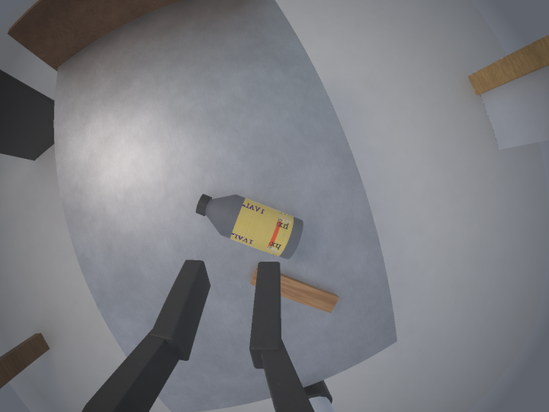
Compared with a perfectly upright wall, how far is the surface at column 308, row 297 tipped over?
roughly 90 deg
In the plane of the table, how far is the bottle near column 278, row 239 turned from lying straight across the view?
roughly 21 deg
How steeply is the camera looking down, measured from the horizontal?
roughly 83 deg
